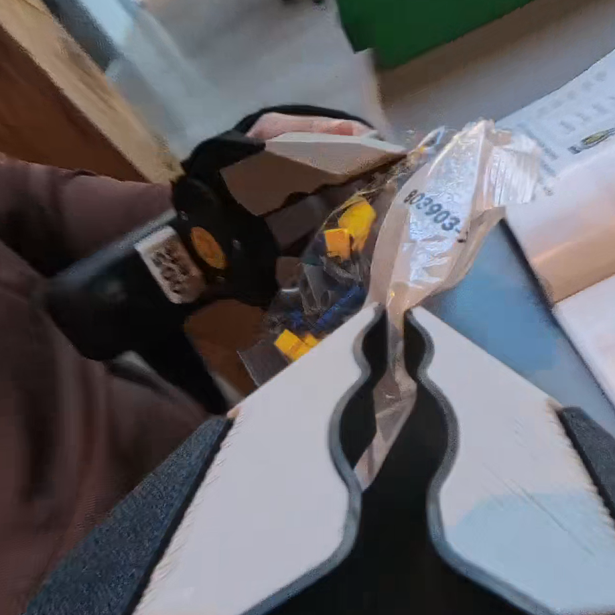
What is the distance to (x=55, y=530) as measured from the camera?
0.273 m

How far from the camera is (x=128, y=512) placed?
80mm

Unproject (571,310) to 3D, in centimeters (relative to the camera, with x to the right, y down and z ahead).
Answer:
(12.5, 0.2, 23.9)

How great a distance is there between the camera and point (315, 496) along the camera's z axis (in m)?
0.078

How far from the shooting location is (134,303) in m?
0.289

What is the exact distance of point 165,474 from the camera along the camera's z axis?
8.6 centimetres

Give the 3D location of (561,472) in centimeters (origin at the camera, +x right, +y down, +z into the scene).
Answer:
(3.9, 2.6, 7.6)

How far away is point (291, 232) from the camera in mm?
276

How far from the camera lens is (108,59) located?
4.514 meters

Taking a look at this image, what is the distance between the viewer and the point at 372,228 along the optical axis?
0.183 metres

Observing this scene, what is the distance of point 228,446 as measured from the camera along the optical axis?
90 mm
